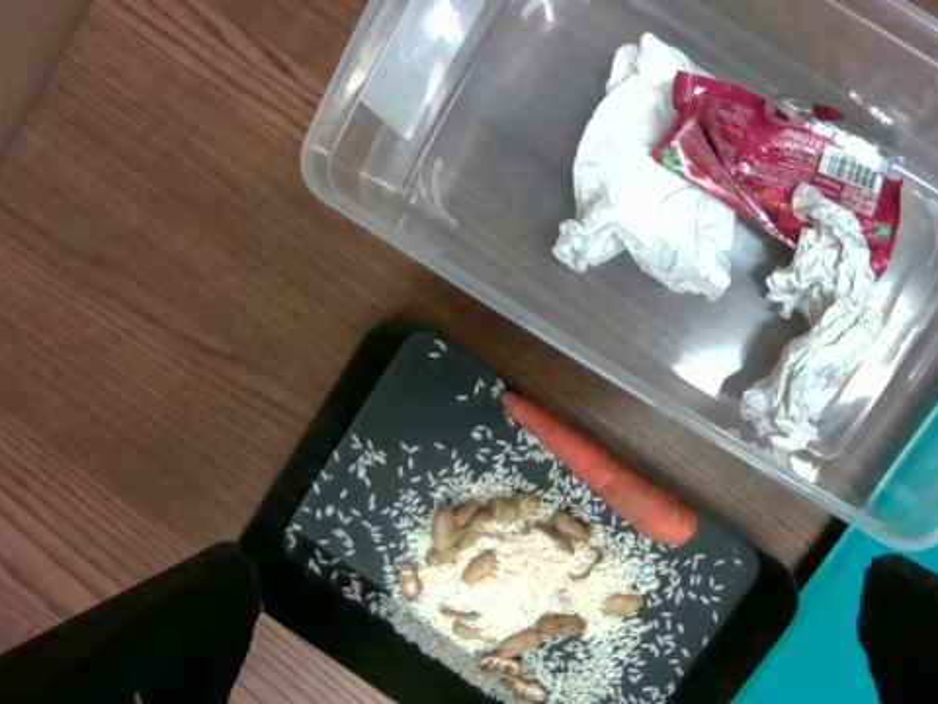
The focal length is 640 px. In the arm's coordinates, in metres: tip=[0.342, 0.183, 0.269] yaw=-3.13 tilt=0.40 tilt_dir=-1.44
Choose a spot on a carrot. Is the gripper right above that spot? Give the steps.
Carrot: at (651, 509)
Where the gripper would land: (584, 386)
Error right in the picture ≈ 0.037 m
Error up in the picture ≈ -0.063 m
Picture right, in the arm's axes = (cos(yaw), sin(yaw)) = (cos(-3.13), sin(-3.13)) = (-1.000, -0.012)
Picture up, in the arm's axes = (-sin(yaw), cos(yaw)) = (0.012, -1.000)
Move = error right × picture right + error up × picture up = 0.037 × (-1.000, -0.012) + (-0.063) × (0.012, -1.000) = (-0.038, 0.063) m
Target = tip + move = (0.342, 0.183) + (-0.038, 0.063) = (0.304, 0.246) m
Distance to move = √((-0.038)² + 0.063²) = 0.074 m
Lined up (within 0.02 m)? 0.074 ≥ 0.02, so no
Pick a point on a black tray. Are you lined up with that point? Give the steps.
Black tray: at (409, 364)
Where the gripper would land: (584, 386)
Error right in the picture ≈ -0.103 m
Error up in the picture ≈ 0.011 m
Picture right, in the arm's axes = (cos(yaw), sin(yaw)) = (cos(-3.13), sin(-3.13)) = (-1.000, -0.012)
Picture up, in the arm's axes = (-sin(yaw), cos(yaw)) = (0.012, -1.000)
Move = error right × picture right + error up × picture up = -0.103 × (-1.000, -0.012) + 0.011 × (0.012, -1.000) = (0.103, -0.010) m
Target = tip + move = (0.342, 0.183) + (0.103, -0.010) = (0.445, 0.173) m
Distance to move = √(0.103² + (-0.010)²) = 0.103 m
Lined up (within 0.02 m)? 0.103 ≥ 0.02, so no
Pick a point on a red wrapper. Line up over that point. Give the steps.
Red wrapper: at (747, 147)
Where the gripper would land: (584, 386)
Error right in the picture ≈ 0.079 m
Error up in the picture ≈ 0.123 m
Picture right, in the arm's axes = (cos(yaw), sin(yaw)) = (cos(-3.13), sin(-3.13)) = (-1.000, -0.012)
Picture up, in the arm's axes = (-sin(yaw), cos(yaw)) = (0.012, -1.000)
Move = error right × picture right + error up × picture up = 0.079 × (-1.000, -0.012) + 0.123 × (0.012, -1.000) = (-0.078, -0.124) m
Target = tip + move = (0.342, 0.183) + (-0.078, -0.124) = (0.264, 0.059) m
Distance to move = √((-0.078)² + (-0.124)²) = 0.146 m
Lined up to begin with (within 0.02 m)? 0.146 ≥ 0.02, so no
